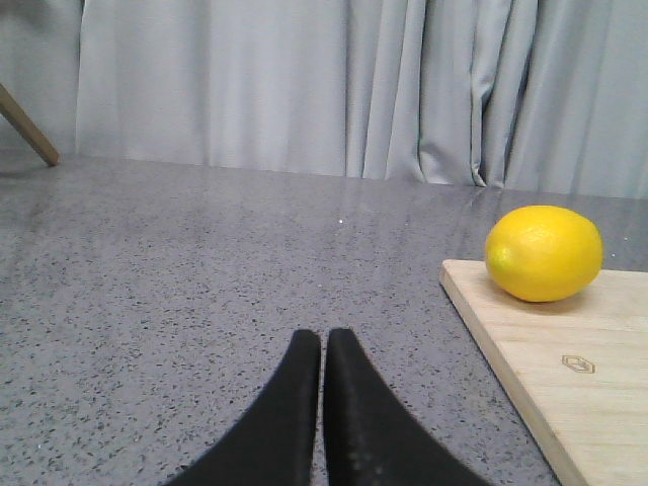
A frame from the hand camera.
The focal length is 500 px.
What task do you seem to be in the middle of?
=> I seem to be picking up a yellow fruit from a board or placing it there, though one image can't show which.
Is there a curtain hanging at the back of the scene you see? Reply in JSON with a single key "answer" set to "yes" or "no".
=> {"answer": "yes"}
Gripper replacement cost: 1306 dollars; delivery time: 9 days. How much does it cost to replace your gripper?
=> Replacing the gripper costs 1306 dollars.
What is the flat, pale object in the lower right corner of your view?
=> It looks like a light wooden board.
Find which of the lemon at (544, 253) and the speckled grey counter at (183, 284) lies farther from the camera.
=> The speckled grey counter.
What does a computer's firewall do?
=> Filters network traffic to block unwanted connections
